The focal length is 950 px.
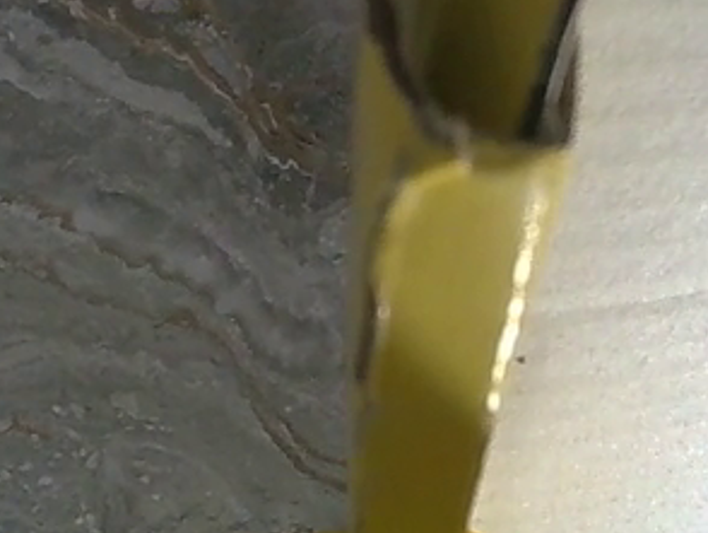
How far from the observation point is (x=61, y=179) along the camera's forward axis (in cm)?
32.2

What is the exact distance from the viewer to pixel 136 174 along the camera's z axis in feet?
1.086

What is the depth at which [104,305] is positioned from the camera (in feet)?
1.055

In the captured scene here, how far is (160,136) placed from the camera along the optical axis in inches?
13.21

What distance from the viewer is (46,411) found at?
1.020 feet

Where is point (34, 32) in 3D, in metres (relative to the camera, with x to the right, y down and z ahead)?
(-0.111, -0.081, 0.326)

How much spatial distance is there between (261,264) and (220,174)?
0.035 m

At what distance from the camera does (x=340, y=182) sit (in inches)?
13.99

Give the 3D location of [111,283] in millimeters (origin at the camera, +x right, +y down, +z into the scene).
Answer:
(-83, 6, 323)

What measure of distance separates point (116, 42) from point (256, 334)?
0.115m

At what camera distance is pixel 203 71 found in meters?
0.344

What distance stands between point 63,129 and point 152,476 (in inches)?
4.80

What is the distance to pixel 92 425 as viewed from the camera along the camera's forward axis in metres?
0.315

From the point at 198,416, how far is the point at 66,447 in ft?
0.146

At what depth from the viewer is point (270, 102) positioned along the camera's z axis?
1.153 feet

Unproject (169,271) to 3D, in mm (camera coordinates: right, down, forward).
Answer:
(-64, 2, 330)

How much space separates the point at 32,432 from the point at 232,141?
0.399 ft
